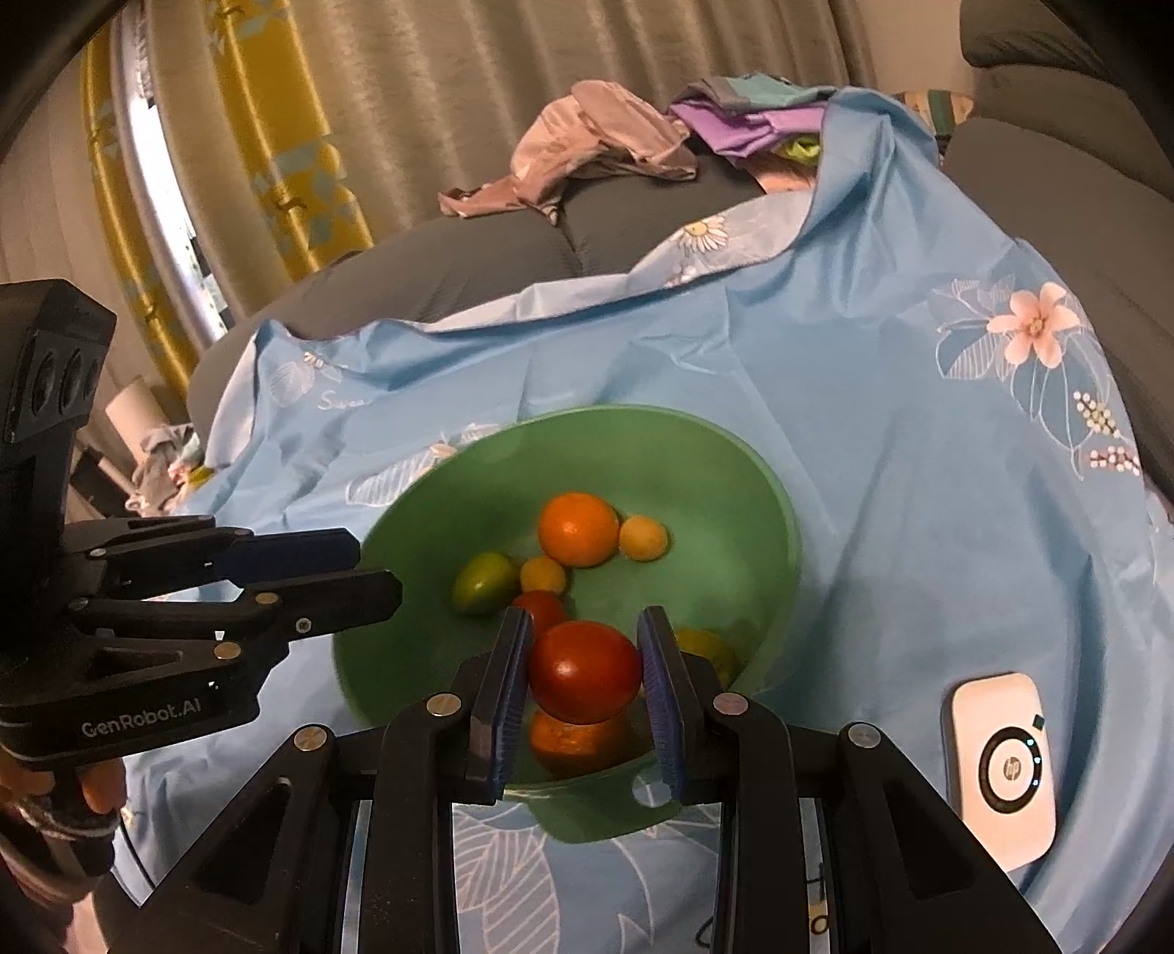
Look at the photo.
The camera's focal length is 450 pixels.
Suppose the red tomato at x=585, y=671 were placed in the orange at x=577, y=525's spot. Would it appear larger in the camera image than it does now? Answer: no
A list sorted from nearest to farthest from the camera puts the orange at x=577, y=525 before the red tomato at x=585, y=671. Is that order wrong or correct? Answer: wrong
